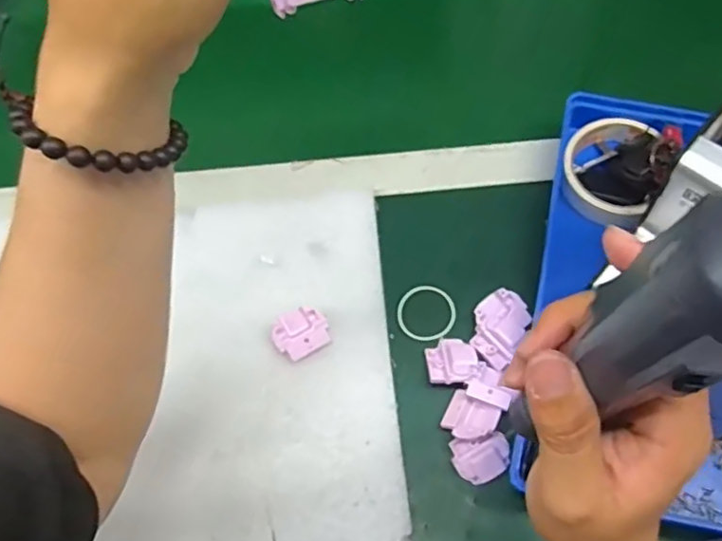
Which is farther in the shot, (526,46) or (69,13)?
(526,46)

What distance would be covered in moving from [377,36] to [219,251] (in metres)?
0.403

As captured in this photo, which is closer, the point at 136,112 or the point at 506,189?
the point at 136,112

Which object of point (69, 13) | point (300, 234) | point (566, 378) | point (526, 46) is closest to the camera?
point (566, 378)

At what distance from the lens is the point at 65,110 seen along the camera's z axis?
0.244m

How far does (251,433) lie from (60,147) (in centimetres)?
24.4

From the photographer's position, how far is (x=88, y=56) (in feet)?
0.767

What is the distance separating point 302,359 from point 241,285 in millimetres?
72

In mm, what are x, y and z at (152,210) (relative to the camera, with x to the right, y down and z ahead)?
(-91, -26, 290)

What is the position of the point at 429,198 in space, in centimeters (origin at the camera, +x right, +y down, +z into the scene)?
(5.7, -5.7, 51.1)

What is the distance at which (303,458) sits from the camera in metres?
0.422

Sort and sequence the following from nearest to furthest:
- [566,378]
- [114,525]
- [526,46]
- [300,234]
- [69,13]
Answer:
[566,378], [69,13], [114,525], [300,234], [526,46]

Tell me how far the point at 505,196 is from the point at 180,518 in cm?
33.3

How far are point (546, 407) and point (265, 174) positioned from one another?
1.226 ft

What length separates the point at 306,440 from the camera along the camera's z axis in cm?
42.7

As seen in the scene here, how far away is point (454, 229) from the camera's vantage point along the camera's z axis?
49.6 centimetres

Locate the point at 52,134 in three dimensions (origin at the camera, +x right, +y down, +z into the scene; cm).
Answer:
(-11.2, -4.9, 24.8)

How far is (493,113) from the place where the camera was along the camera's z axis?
791mm

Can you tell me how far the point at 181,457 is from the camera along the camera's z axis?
42.3 centimetres

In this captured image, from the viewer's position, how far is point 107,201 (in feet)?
0.887

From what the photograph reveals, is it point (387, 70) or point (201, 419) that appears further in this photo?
point (387, 70)

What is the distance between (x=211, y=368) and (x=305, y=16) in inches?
18.50

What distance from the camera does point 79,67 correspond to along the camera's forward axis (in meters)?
0.238
